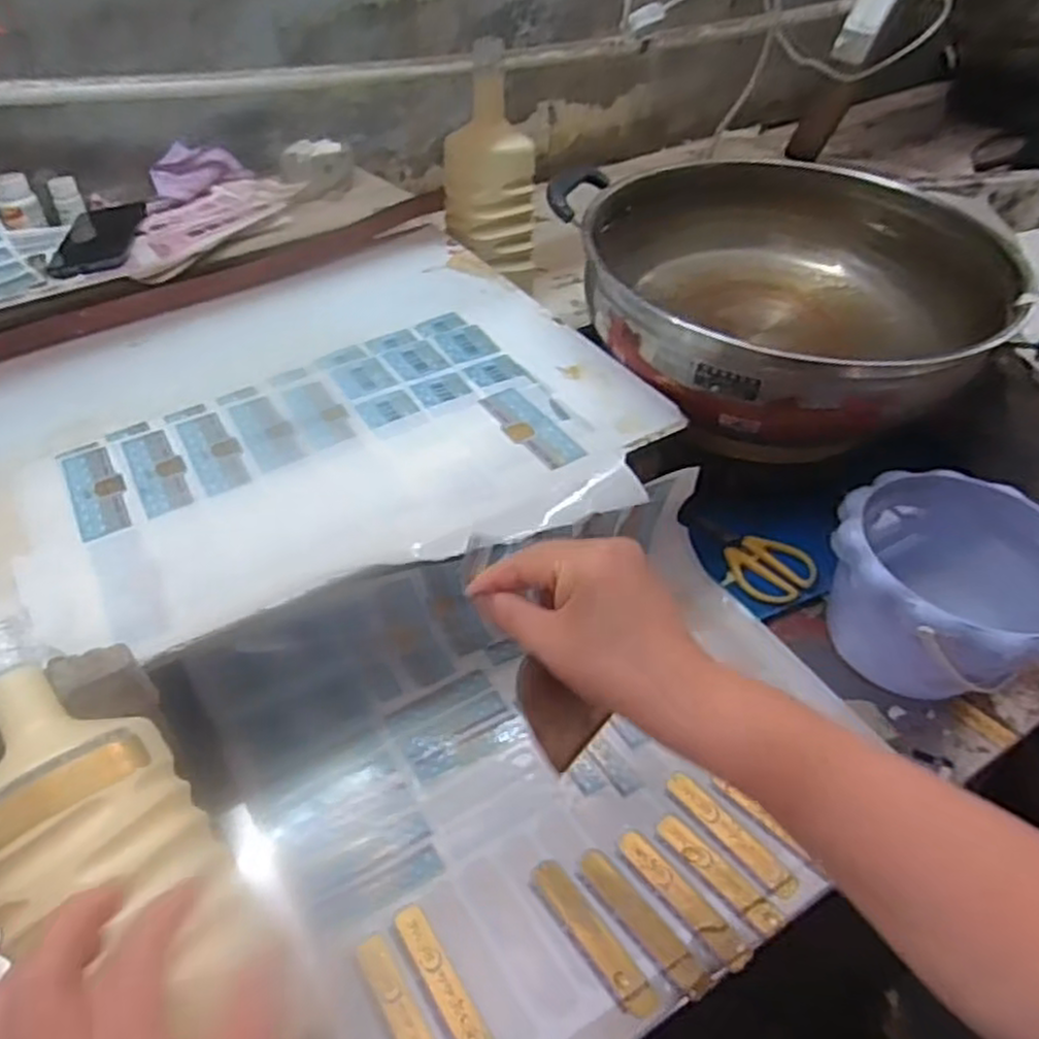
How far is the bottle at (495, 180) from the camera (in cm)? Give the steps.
Opposite edges: (495, 39), (495, 270)
Real span ≈ 23.2 cm
Span in the image = 270 − 39 = 231 px
Focal length ≈ 750 px
Depth = focal length × real span / span in the image = 750 × 23.2 / 231 = 75.3 cm
